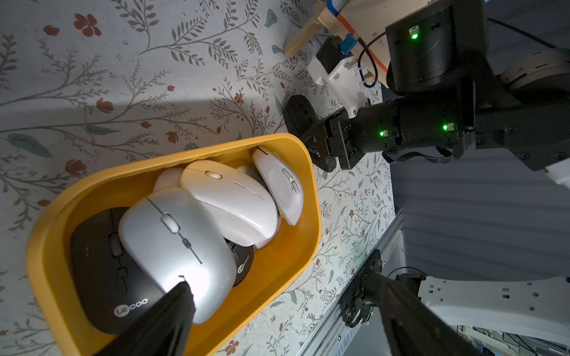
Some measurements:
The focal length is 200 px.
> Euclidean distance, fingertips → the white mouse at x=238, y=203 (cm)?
10.1 cm
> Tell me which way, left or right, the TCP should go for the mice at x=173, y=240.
Left
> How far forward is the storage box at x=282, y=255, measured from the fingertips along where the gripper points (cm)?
13.8 cm
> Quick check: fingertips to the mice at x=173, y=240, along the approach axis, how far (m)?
0.048 m
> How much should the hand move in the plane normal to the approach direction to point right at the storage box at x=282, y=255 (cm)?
Left: 0.3 cm, then down: 12.6 cm
